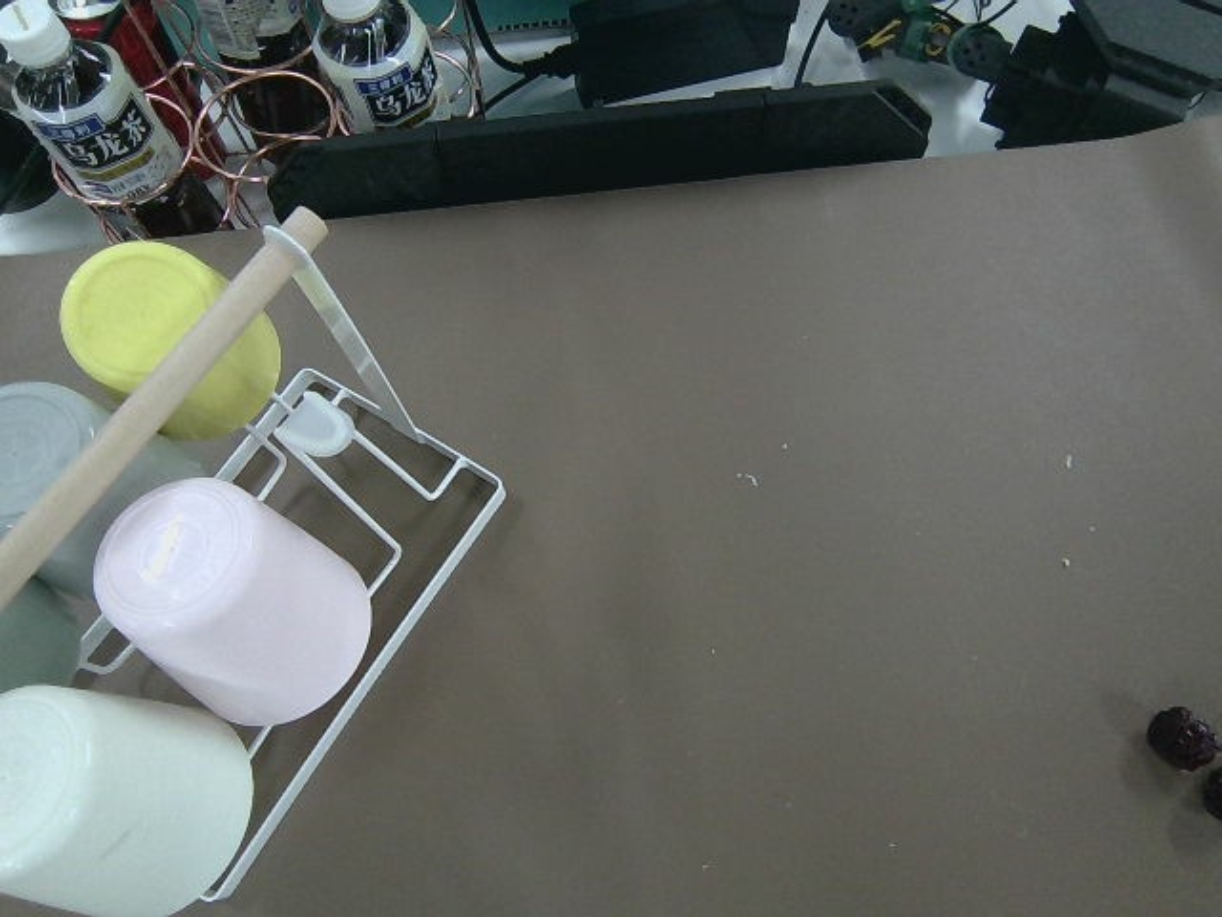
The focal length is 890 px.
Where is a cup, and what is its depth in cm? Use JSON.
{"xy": [226, 593], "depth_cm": 28.0}
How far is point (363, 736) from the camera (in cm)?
41.6
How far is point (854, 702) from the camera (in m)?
0.417
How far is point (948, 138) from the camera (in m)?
0.647
